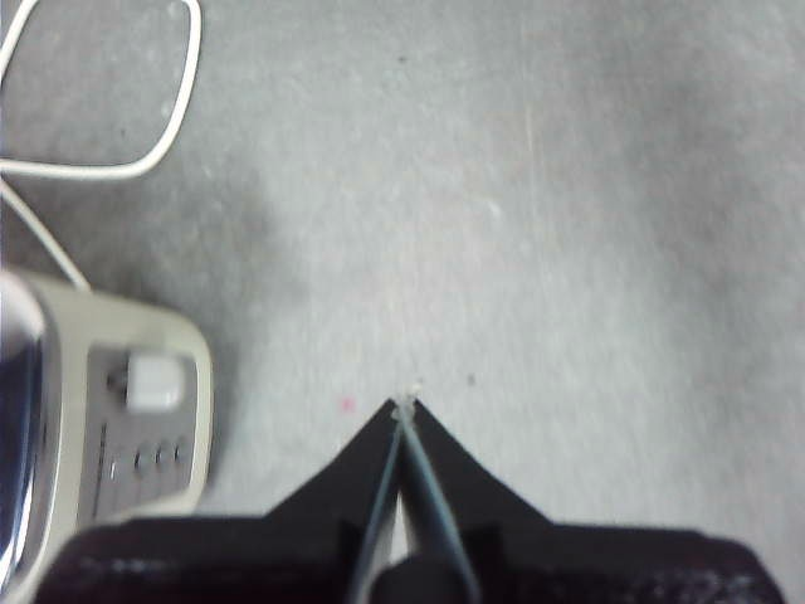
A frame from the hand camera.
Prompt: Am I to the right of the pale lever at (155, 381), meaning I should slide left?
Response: yes

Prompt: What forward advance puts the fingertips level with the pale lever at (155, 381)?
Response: about 0.122 metres

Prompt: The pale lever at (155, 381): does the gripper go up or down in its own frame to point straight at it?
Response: down

